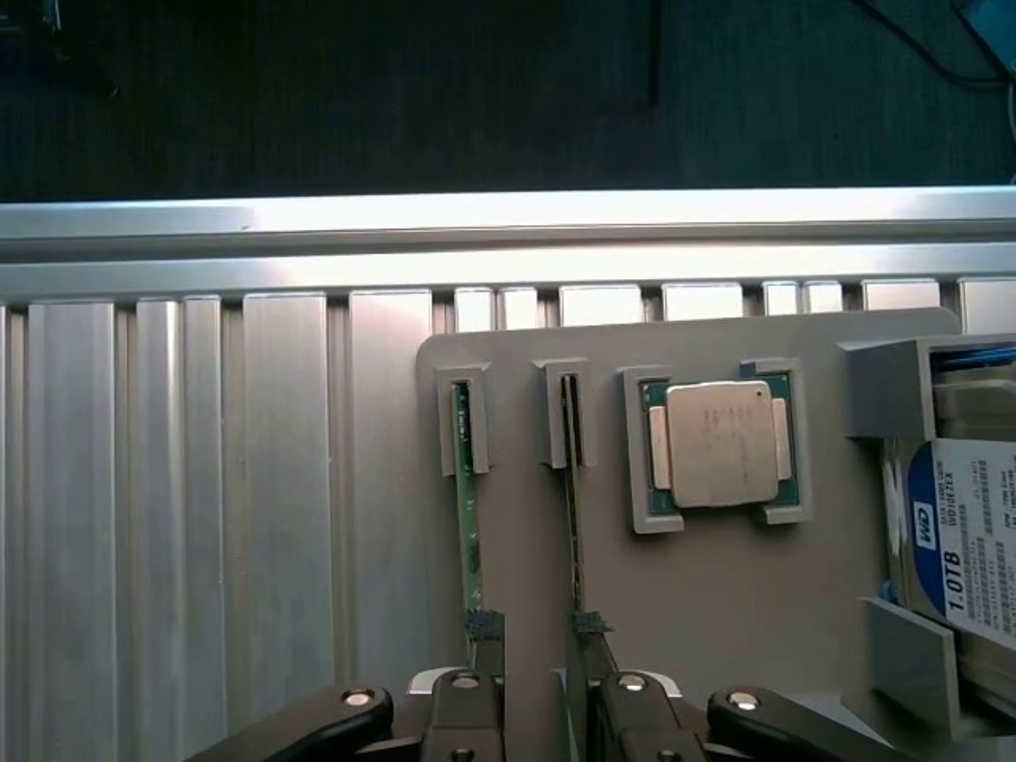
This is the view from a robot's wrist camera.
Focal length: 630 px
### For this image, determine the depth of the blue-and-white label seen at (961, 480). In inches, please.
Around 7.4 inches.

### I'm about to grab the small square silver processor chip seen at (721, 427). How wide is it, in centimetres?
Approximately 3.7 centimetres.

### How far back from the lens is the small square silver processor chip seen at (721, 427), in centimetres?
I'd say 21.7 centimetres.

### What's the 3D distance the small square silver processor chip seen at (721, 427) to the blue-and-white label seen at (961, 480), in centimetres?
~7.1 centimetres

